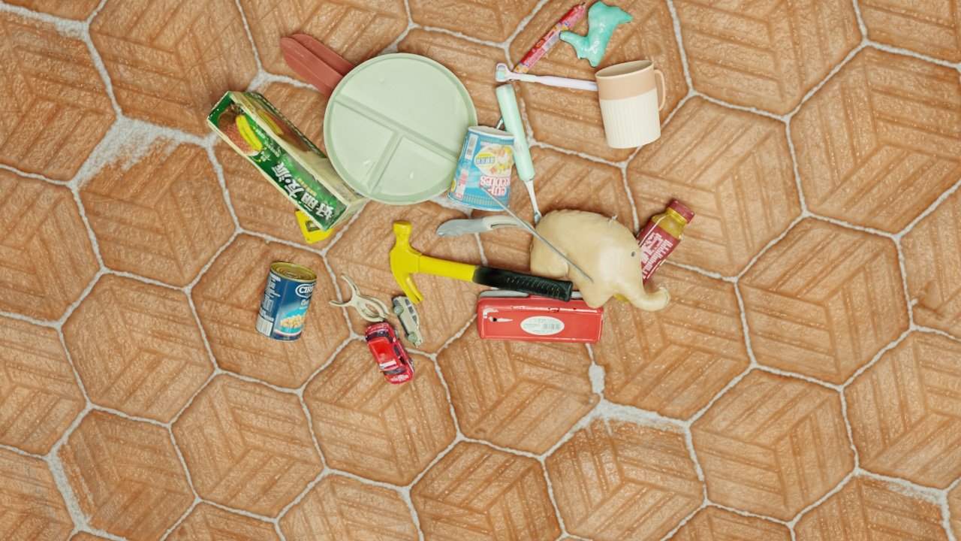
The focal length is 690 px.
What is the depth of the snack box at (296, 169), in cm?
104.7
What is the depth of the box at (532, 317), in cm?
111.2
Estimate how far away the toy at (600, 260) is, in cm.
102.9
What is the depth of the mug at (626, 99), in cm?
100.6
